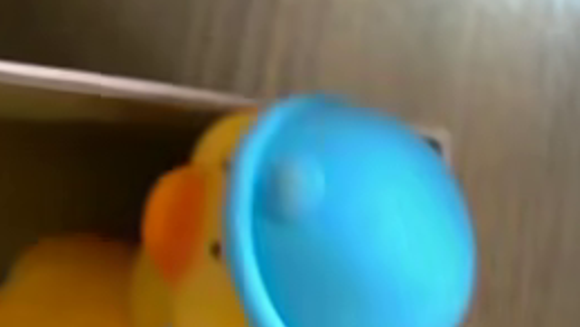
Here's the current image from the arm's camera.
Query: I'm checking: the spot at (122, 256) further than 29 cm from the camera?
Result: no
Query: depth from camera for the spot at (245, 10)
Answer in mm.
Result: approximately 250 mm
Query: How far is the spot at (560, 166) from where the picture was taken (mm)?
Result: approximately 272 mm
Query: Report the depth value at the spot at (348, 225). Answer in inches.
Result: approximately 4.3 in
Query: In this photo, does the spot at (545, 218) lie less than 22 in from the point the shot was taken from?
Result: yes
